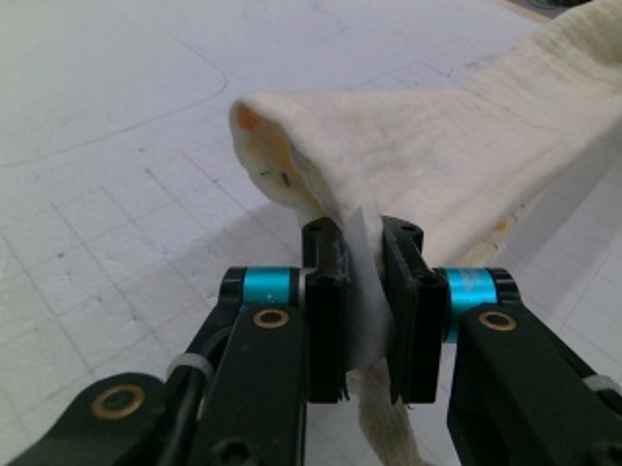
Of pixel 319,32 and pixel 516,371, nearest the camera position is pixel 516,371.
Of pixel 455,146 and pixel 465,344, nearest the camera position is pixel 465,344.
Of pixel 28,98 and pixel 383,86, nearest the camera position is pixel 28,98.
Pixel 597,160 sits 248 millimeters from the camera.
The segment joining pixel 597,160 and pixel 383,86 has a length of 137 millimeters.
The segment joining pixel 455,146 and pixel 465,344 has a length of 143 millimeters.
